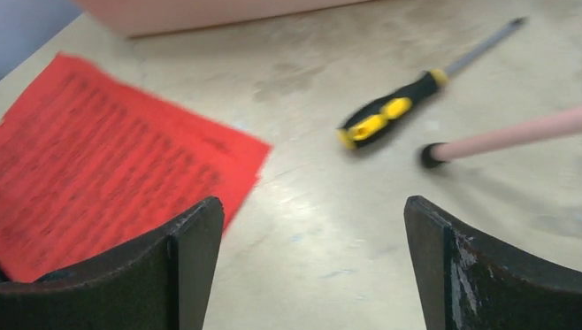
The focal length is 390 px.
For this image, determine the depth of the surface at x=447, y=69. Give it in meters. 0.335
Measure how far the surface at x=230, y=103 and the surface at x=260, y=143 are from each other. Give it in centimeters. 5.8
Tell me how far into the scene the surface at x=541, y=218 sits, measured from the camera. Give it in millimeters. 274
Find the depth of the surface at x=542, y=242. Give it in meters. 0.269
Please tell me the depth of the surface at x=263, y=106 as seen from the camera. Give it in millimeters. 376
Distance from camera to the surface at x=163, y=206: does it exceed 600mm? no
